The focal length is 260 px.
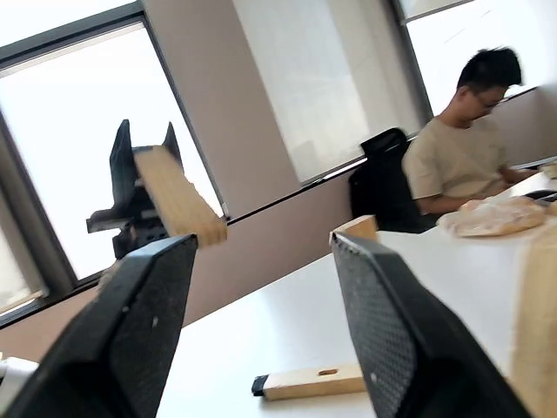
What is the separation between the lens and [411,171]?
3.833ft

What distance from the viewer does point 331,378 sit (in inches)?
14.26

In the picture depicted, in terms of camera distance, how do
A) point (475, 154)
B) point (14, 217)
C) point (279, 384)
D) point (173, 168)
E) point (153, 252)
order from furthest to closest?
point (14, 217)
point (475, 154)
point (279, 384)
point (173, 168)
point (153, 252)

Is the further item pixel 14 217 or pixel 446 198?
pixel 14 217

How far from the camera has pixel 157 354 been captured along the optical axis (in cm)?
7.1

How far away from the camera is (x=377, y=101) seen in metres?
1.803

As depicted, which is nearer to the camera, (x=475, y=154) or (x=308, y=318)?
(x=308, y=318)

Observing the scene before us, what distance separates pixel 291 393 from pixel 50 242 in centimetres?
169.7

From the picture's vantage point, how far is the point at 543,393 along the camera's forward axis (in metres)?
0.122

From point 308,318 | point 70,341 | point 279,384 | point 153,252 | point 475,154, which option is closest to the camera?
point 70,341

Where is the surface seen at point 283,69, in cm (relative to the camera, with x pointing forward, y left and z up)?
(168.3, -7.6, 98.8)

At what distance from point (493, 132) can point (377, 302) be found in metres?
1.483

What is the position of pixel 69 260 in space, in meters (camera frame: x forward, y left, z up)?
(1.542, 1.175, -0.209)

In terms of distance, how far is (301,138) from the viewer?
172.7 cm

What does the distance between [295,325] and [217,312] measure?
1.199 feet

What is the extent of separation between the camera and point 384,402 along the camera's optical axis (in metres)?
0.066

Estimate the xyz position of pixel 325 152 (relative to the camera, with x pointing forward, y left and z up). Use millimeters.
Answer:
(1760, -363, 480)

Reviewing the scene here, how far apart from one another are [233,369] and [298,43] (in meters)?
1.872

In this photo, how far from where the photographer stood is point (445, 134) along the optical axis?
43.84 inches

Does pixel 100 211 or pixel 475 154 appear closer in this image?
pixel 100 211

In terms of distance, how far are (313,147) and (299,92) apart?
0.358 meters

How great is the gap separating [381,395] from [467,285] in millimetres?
508

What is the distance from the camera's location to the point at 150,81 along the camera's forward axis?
1.538 metres
